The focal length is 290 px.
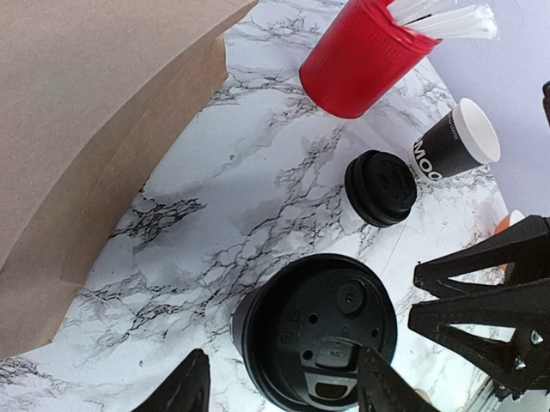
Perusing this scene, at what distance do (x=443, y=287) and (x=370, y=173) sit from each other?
171mm

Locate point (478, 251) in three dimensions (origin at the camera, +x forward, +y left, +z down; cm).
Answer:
(12.3, -10.1, 2.0)

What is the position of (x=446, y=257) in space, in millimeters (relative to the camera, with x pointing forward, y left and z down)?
(136, -88, 25)

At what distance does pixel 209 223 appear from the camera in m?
0.245

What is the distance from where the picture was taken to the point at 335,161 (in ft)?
1.047

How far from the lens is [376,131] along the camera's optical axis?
36.5 centimetres

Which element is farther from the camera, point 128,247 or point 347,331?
point 128,247

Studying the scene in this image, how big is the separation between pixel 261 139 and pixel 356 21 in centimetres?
15.5

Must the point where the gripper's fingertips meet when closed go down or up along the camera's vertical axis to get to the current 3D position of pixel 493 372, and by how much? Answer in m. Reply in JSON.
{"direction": "down", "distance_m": 0.026}

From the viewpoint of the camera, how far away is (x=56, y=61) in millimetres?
118

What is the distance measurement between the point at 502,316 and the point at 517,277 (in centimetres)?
4.6

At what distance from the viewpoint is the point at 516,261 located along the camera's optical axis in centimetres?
11.4

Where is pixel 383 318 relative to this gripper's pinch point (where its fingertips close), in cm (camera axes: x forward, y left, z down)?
(4.6, -5.3, 0.3)

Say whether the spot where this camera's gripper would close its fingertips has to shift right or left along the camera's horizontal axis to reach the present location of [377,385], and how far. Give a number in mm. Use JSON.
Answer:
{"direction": "right", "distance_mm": 27}

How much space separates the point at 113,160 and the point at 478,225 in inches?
19.80

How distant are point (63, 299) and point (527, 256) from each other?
282 mm

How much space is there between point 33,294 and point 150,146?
0.144m

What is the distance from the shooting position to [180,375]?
7.3cm

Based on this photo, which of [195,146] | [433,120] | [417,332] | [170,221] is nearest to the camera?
[417,332]

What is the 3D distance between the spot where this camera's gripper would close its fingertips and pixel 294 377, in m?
0.028

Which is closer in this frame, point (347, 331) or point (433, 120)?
point (347, 331)

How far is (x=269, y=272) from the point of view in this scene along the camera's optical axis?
252 mm

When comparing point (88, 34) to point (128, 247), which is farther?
point (128, 247)

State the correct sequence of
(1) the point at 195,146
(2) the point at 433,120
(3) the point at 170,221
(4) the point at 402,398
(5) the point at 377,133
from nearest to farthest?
1. (4) the point at 402,398
2. (3) the point at 170,221
3. (1) the point at 195,146
4. (5) the point at 377,133
5. (2) the point at 433,120

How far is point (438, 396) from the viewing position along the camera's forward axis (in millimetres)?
281

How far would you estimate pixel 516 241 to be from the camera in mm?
111

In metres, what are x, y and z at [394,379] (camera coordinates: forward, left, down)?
(0.067, -0.032, 0.047)
